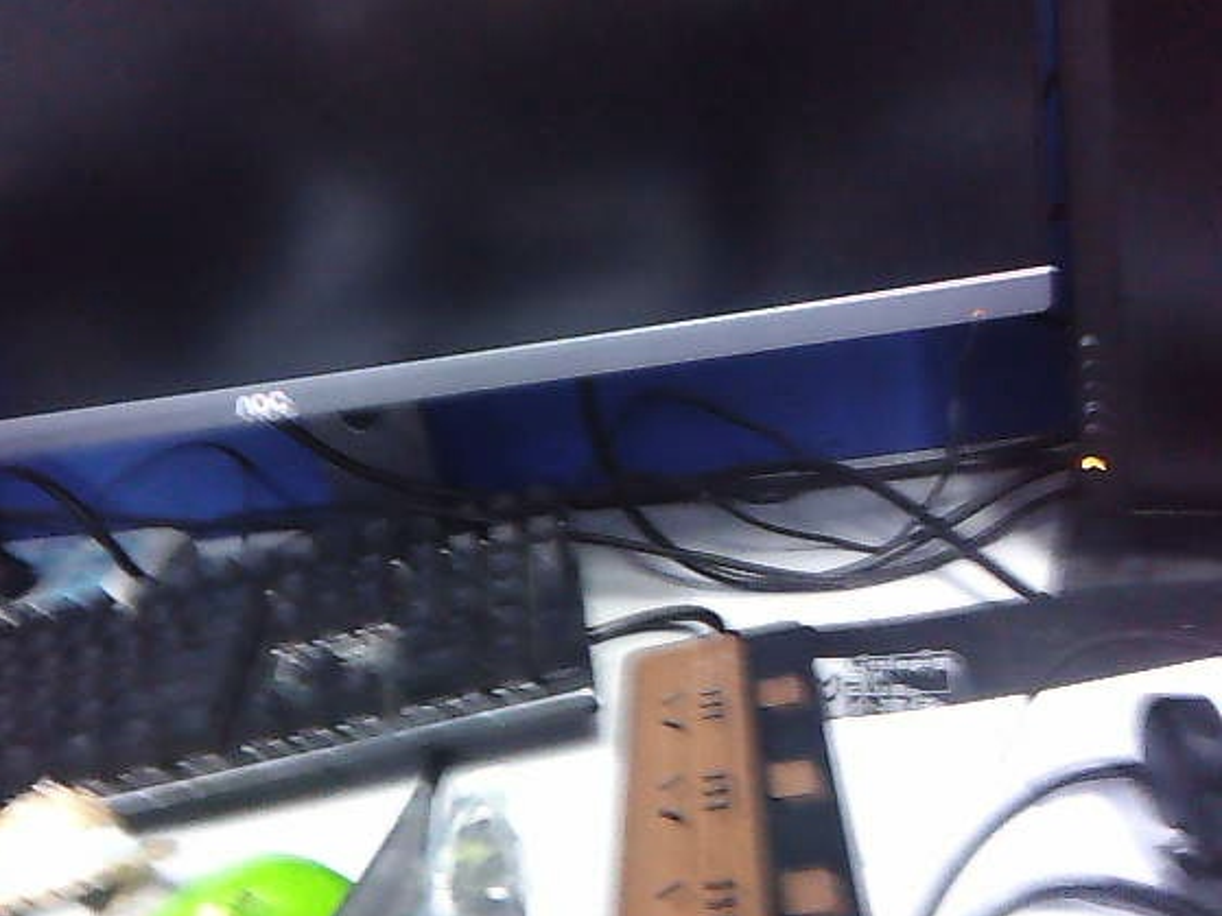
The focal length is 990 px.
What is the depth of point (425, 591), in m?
0.428
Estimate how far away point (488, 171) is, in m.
0.370
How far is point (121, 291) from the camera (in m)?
0.413
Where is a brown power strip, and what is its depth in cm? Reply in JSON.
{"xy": [700, 871], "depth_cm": 27.7}
